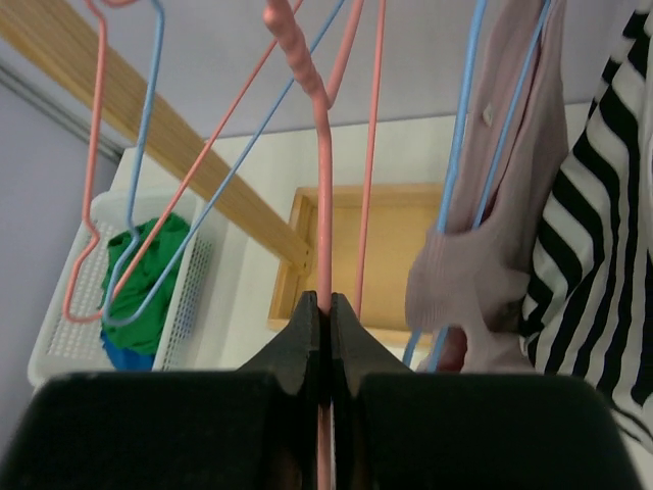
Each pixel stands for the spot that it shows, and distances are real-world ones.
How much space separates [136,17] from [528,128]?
1.911 ft

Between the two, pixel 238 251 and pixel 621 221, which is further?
pixel 238 251

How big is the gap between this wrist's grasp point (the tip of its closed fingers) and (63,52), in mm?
255

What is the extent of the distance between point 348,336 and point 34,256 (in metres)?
0.922

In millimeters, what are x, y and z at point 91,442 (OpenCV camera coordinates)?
(-18, 15, 30)

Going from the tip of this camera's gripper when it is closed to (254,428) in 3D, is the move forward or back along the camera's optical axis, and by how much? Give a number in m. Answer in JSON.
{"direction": "back", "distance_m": 0.117}

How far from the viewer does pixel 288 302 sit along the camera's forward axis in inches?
24.31

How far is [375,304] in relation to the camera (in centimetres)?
59.4

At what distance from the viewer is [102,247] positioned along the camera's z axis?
2.469 feet

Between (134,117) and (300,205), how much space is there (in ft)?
1.169

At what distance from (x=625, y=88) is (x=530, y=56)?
0.305 feet

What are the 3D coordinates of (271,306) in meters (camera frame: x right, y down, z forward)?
(-0.088, 0.086, 0.599)

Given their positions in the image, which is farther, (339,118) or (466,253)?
(339,118)

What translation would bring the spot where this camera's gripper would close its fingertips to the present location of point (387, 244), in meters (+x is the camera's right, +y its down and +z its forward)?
(0.090, -0.027, 0.476)

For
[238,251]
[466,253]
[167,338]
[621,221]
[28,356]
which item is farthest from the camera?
[28,356]

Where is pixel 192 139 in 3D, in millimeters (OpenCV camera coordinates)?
(-132, -105, 380)

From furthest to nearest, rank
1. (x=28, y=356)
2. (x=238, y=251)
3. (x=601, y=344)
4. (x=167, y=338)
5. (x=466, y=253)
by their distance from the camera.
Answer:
1. (x=28, y=356)
2. (x=238, y=251)
3. (x=167, y=338)
4. (x=601, y=344)
5. (x=466, y=253)

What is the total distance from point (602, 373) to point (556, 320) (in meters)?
0.094

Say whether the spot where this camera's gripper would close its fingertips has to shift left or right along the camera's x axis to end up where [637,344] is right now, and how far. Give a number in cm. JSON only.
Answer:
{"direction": "right", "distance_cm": 18.6}

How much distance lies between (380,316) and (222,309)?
0.276 meters

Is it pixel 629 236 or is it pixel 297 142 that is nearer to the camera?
pixel 629 236

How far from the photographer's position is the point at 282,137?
792mm

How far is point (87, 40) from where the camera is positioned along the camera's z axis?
0.276 metres

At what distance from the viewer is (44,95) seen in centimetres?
78.5

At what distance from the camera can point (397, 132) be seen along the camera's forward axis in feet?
2.320

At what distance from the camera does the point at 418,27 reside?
1.753 feet

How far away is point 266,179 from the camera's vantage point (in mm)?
764
